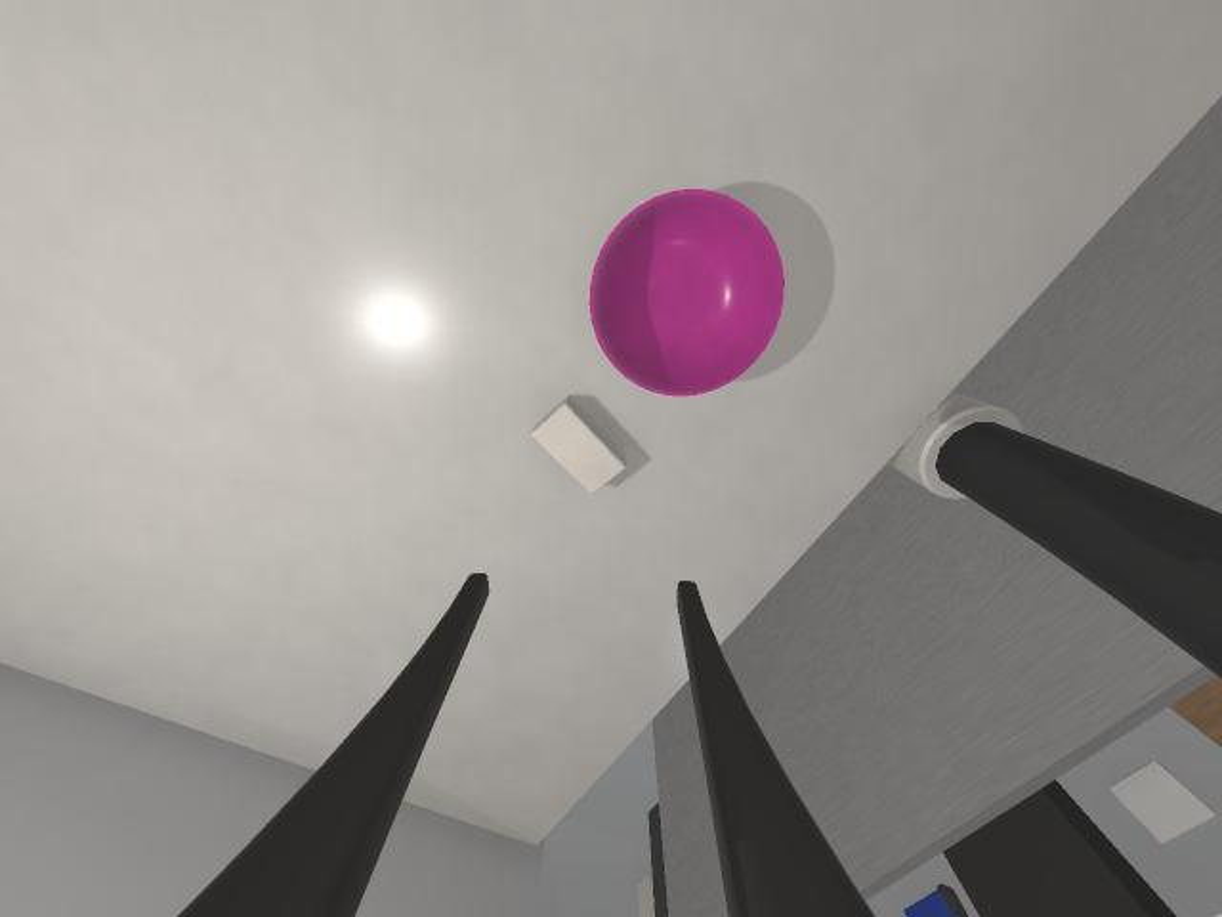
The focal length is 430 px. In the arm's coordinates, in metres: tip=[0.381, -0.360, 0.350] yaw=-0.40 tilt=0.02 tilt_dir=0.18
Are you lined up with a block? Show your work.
Block: pixel (579, 446)
Spot straight below the gripper: (602, 394)
Offset right in the picture ≈ -0.019 m
Offset up in the picture ≈ -0.038 m
Picture right, in the arm's axes = (cos(yaw), sin(yaw)) = (cos(-0.40), sin(-0.40)) = (0.921, -0.389)
Picture up, in the arm's axes = (-sin(yaw), cos(yaw)) = (0.389, 0.921)
Move = offset right × picture right + offset up × picture up = -0.019 × (0.921, -0.389) + (-0.038) × (0.389, 0.921) = (-0.032, -0.028) m
New position = tip + move = (0.381, -0.360) + (-0.032, -0.028) = (0.349, -0.388) m
Length of the move = √((-0.032)² + (-0.028)²) = 0.043 m
Lined up (within 0.02 m)? 0.043 ≥ 0.02, so no
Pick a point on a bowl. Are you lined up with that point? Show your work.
Bowl: pixel (686, 293)
Spot straight below the gripper: (602, 394)
Offset right in the picture ≈ 0.065 m
Offset up in the picture ≈ 0.087 m
Picture right, in the arm's axes = (cos(yaw), sin(yaw)) = (cos(-0.40), sin(-0.40)) = (0.921, -0.389)
Picture up, in the arm's axes = (-sin(yaw), cos(yaw)) = (0.389, 0.921)
Move = offset right × picture right + offset up × picture up = 0.065 × (0.921, -0.389) + 0.087 × (0.389, 0.921) = (0.094, 0.055) m
New position = tip + move = (0.381, -0.360) + (0.094, 0.055) = (0.475, -0.305) m
Length of the move = √(0.094² + 0.055²) = 0.109 m
Lined up (within 0.02 m)? 0.109 ≥ 0.02, so no
